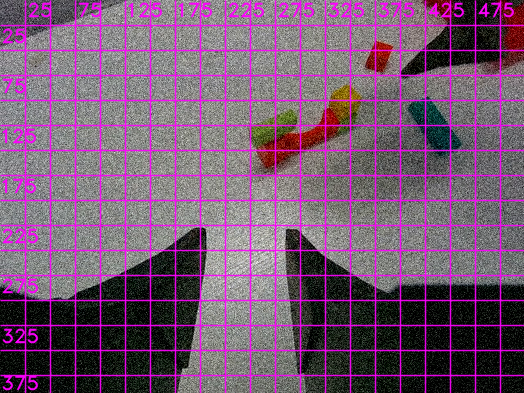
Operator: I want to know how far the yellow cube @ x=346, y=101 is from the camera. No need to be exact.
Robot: Roughly 36 cm
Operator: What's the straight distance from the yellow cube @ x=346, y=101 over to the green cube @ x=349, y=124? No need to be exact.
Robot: Roughly 4 cm
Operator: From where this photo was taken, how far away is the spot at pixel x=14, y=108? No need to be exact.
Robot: Roughly 43 cm
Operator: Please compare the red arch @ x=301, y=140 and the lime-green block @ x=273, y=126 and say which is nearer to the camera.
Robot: The lime-green block
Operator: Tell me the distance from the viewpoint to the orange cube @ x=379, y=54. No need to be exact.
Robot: Roughly 41 cm
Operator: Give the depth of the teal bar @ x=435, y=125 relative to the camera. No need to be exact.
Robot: Roughly 39 cm
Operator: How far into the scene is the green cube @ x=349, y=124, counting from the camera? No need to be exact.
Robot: Roughly 39 cm
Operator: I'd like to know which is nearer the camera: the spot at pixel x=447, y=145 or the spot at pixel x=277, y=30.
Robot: The spot at pixel x=447, y=145
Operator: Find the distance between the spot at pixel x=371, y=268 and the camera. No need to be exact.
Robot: Roughly 34 cm
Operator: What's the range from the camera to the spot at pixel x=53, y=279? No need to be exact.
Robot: Roughly 35 cm
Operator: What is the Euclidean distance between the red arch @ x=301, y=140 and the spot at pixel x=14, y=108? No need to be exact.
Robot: Roughly 39 cm
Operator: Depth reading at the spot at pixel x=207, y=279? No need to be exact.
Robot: Roughly 34 cm
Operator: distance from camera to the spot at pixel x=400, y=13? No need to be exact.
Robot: Roughly 47 cm
